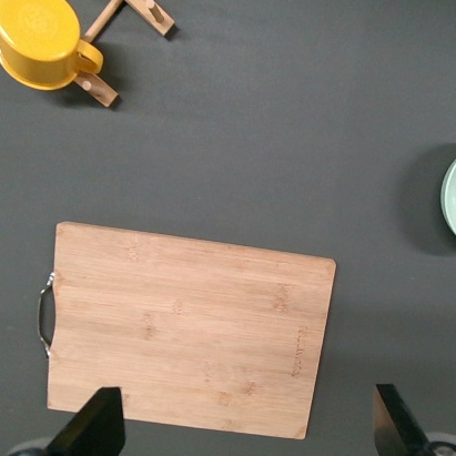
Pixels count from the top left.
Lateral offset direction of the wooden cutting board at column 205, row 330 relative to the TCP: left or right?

left

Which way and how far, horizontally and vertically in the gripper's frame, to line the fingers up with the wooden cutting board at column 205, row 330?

left 78 millimetres, down 66 millimetres

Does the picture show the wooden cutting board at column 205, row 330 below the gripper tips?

no

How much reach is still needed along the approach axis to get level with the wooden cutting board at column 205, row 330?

356 millimetres

